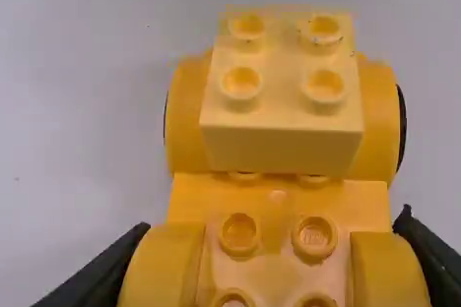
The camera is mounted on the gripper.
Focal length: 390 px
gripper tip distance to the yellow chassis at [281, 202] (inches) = 0.6
